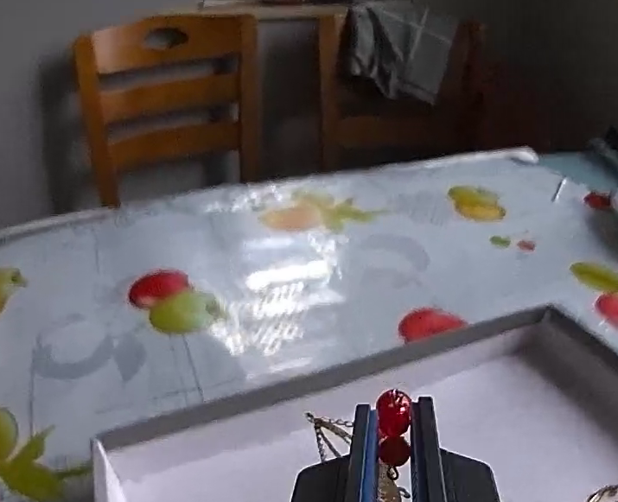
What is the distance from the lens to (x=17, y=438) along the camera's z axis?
0.279m

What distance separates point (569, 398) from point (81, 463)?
0.979 ft

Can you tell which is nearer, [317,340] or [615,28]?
[317,340]

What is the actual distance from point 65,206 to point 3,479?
1.108 m

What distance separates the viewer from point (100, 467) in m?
0.228

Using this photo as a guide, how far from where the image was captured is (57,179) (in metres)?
1.205

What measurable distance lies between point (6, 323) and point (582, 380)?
42.9cm

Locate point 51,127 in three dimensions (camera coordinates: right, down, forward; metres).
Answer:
(-0.622, -0.298, 1.146)

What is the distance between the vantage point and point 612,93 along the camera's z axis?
108.7 centimetres

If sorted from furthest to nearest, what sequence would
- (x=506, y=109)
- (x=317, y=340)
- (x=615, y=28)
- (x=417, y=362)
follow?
(x=506, y=109)
(x=615, y=28)
(x=317, y=340)
(x=417, y=362)

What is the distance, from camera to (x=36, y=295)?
0.411 metres

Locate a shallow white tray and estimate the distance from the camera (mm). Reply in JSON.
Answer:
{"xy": [225, 454], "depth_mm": 272}

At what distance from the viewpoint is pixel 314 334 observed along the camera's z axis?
369 millimetres

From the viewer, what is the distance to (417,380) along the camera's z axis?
0.310 m

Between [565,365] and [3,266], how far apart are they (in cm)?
48.8

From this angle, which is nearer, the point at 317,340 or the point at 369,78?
the point at 317,340

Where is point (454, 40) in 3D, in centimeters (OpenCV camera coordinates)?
(33.0, -51.1, 117.3)

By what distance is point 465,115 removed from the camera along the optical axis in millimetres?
1252
